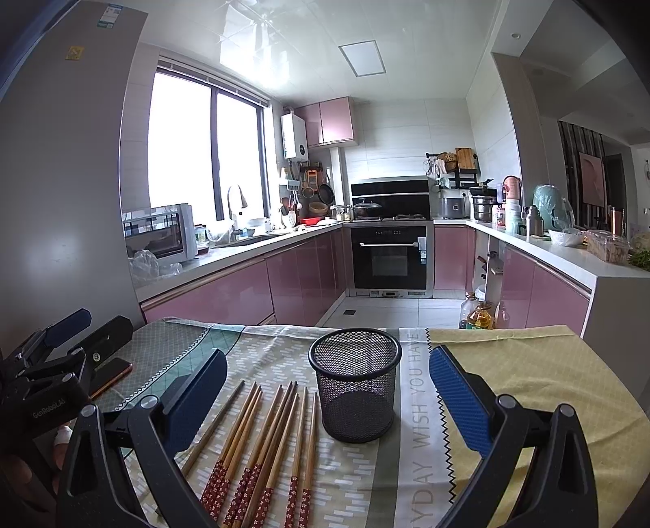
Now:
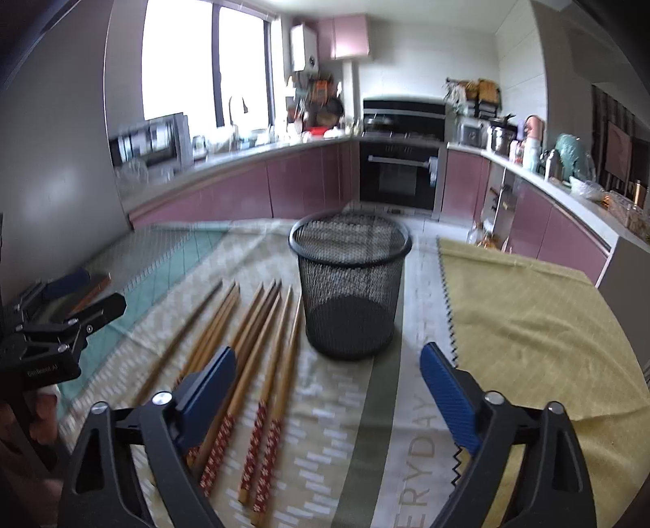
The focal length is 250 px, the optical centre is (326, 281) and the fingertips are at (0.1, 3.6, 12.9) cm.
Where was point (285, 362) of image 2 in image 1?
[308, 447]
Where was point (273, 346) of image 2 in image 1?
[297, 436]
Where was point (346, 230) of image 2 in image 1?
[351, 343]
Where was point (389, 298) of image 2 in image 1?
[387, 394]
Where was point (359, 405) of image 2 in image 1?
[371, 474]
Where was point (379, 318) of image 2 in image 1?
[381, 409]
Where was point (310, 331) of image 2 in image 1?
[326, 422]
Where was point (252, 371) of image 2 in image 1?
[282, 456]
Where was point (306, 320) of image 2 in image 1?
[322, 413]
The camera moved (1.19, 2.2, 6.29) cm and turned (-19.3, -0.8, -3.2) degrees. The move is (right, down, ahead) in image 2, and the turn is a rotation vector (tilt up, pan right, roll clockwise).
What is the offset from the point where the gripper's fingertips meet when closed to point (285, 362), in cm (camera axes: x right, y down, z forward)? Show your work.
Same point in image 1: (308, 447)
Lens distortion: too large to triangulate
Estimated depth ≈ 20.0 cm
Right of the camera ≈ -3.4 cm
Down from the camera ≈ 6.9 cm
Offset = (right, down, depth) - fingertips = (-3.4, 6.9, 20.0) - (0.1, 3.6, 12.9) = (-3.5, 3.3, 7.1) cm
Is that point where the fingertips would close? no
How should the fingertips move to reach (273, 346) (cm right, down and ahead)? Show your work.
Same point in image 1: (297, 436)
Lens distortion: too large to triangulate
Estimated depth ≈ 21.8 cm
Right of the camera ≈ -4.8 cm
Down from the camera ≈ 5.9 cm
Offset = (right, down, depth) - fingertips = (-4.8, 5.9, 21.8) - (0.1, 3.6, 12.9) = (-4.9, 2.3, 8.9) cm
Is that point where the fingertips would close? no
